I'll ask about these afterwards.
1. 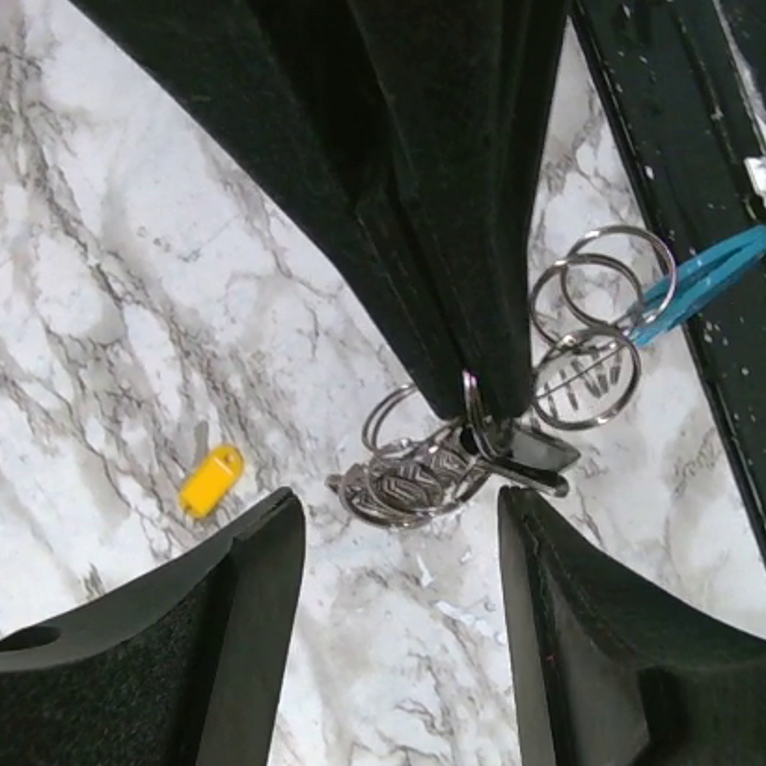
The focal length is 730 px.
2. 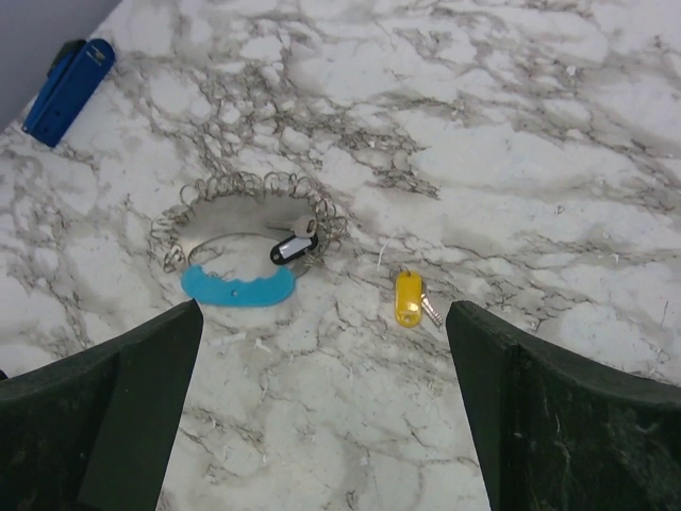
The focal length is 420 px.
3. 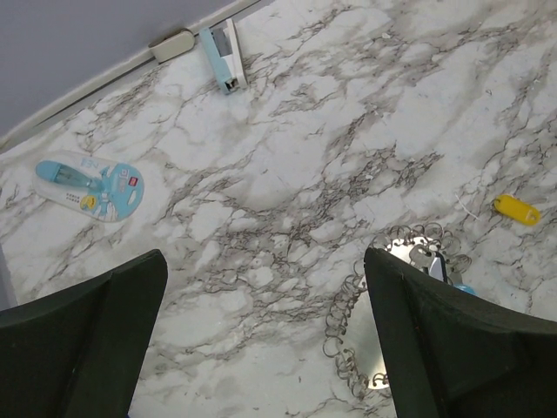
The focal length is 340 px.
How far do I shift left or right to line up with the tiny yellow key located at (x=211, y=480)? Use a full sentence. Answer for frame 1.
The lateral move that lines the hand up with the tiny yellow key located at (x=211, y=480) is 122 mm left.
